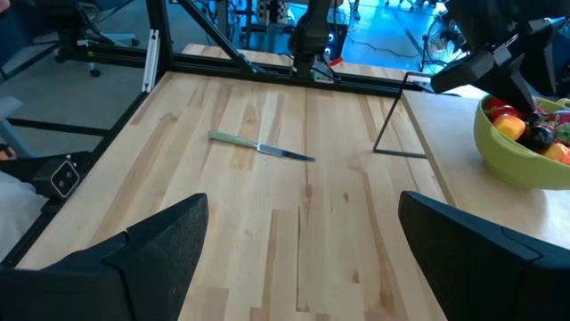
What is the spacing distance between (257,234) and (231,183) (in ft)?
0.369

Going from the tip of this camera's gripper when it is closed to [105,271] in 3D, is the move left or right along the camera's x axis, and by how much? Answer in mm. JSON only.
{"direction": "left", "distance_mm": 45}

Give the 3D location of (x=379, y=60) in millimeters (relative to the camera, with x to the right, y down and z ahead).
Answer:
(909, -929, 2714)

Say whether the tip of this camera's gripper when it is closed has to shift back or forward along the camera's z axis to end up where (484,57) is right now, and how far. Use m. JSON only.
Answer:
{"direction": "forward", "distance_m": 0.167}

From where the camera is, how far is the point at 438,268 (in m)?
0.090

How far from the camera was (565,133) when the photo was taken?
0.315 m

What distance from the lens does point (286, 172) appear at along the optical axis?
53.7 cm

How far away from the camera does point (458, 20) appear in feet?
1.033

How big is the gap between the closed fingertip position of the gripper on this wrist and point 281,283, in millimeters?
315

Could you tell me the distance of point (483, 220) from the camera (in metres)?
0.082

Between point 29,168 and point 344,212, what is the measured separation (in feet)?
2.701

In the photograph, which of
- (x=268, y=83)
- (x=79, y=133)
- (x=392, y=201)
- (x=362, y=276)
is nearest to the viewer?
(x=362, y=276)

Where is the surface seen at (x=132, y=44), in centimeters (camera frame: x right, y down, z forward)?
(-130.6, -99.2, 248.2)

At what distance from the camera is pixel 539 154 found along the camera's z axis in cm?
30.1

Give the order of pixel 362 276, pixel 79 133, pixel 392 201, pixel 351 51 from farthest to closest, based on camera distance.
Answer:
1. pixel 351 51
2. pixel 79 133
3. pixel 392 201
4. pixel 362 276

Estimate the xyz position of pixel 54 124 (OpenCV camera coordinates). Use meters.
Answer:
(-1.406, -0.212, 1.760)

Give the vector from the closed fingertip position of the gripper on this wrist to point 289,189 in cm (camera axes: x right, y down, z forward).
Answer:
(0.1, 3.5, 40.0)

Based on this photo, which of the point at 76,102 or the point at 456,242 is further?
the point at 76,102

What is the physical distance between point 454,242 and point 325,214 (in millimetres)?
402

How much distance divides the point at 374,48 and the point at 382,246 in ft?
9.381

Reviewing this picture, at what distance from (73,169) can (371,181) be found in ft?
1.662

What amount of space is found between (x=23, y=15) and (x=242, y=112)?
296.4 cm

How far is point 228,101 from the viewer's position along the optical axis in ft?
2.263

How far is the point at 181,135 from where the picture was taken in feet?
1.908

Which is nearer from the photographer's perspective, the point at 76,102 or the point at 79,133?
the point at 79,133

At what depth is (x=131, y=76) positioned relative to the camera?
2.245m

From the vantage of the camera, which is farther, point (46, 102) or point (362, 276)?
point (46, 102)
